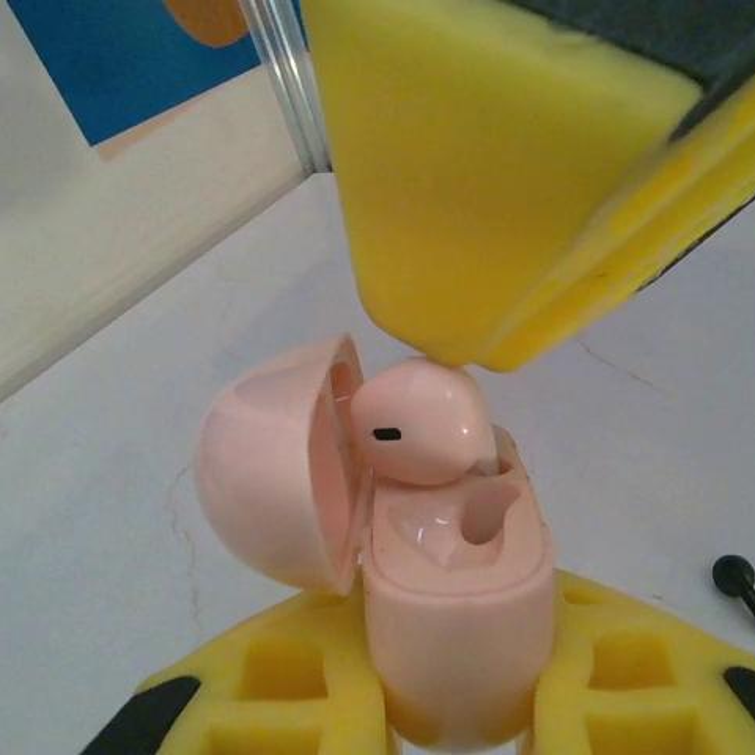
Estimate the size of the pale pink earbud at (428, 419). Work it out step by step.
True span ≈ 1.5 cm
Endpoints: (356, 434), (486, 409)
Span in the image = √((486 - 356)² + (434 - 409)²) = 132 px
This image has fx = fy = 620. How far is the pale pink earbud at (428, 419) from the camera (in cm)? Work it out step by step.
Distance from the camera = focal length × true span / span in the image = 620 × 1.5 / 132 = 7.0 cm
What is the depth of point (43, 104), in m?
0.523
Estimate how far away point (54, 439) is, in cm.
43.0
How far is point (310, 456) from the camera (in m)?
0.065
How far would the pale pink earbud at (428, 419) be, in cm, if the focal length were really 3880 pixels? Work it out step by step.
Distance from the camera = focal length × true span / span in the image = 3880 × 1.5 / 132 = 44.1 cm
